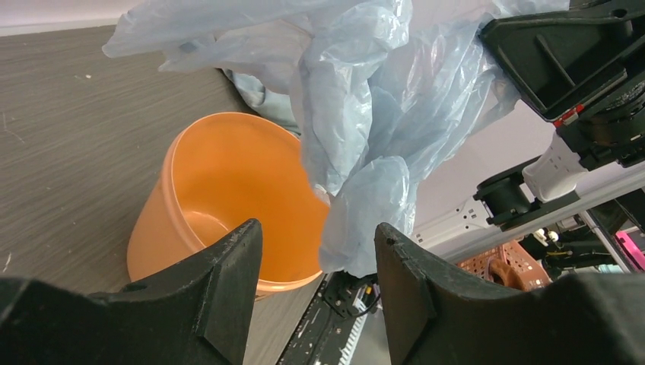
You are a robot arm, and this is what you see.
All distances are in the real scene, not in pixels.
The direct distance between the spot at [233, 217] and the spot at [330, 112] works out to 49.4 cm.
Straight-line distance, the spot at [330, 259] to the spot at [581, 160]: 32.4 cm.
Comparing how far the spot at [330, 112] and the spot at [233, 217] are from the camera, the farther is the spot at [233, 217].
